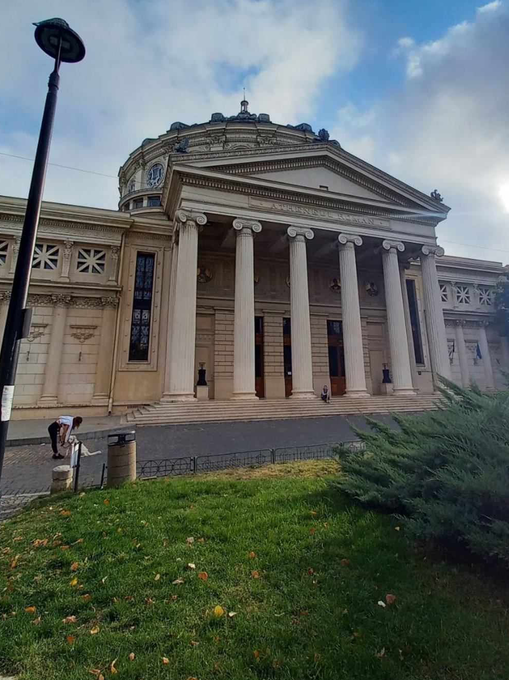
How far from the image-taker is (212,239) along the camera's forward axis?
2655cm

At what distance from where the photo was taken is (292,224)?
77.5 ft

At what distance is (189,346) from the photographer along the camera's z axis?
2088 cm

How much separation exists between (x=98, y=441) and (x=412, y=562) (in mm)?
12673

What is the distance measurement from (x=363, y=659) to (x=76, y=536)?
4.09m

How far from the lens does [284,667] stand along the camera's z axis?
3.32 meters

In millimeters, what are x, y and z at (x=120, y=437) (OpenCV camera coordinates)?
(-2649, 1880, 8943)

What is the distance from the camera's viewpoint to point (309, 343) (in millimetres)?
22590

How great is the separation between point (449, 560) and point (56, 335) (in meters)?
23.3

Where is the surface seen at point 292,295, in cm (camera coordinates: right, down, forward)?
(211, -252, 2304)

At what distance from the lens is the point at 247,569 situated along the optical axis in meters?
4.73

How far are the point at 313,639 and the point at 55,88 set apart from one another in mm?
5225

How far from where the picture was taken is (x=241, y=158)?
22.9 meters

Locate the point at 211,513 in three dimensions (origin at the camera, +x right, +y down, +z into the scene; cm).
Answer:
(-58, 240, 638)

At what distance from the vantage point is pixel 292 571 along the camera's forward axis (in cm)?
462

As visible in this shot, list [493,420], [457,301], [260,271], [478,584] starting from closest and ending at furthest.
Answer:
[478,584] < [493,420] < [260,271] < [457,301]

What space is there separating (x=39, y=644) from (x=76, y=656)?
1.26 feet

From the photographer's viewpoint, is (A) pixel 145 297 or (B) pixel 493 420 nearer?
(B) pixel 493 420

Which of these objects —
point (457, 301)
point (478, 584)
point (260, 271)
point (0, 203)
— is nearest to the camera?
point (478, 584)

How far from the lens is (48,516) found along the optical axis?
717 centimetres

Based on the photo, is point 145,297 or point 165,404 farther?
point 145,297

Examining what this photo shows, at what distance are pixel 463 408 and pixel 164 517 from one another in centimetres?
455

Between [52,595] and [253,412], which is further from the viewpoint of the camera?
[253,412]
